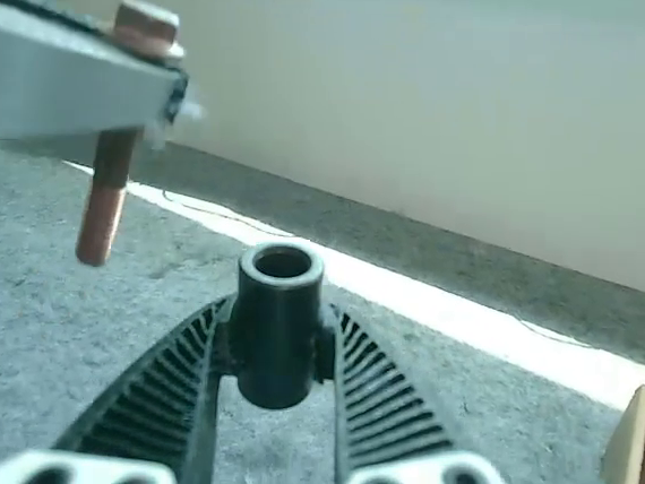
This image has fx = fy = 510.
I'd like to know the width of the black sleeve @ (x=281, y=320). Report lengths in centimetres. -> 2.0 cm
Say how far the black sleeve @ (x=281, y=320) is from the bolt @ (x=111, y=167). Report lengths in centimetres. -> 6.6 cm
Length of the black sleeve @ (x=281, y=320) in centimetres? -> 3.7 cm
